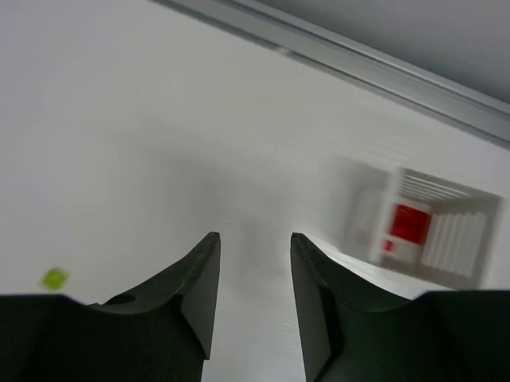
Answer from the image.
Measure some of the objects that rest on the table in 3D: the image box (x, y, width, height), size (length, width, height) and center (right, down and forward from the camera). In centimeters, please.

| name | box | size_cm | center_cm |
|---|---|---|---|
| white plastic basket | [341, 166, 160, 123] | [9.3, 8.2, 10.4] | [13.5, 2.5, 27.3] |

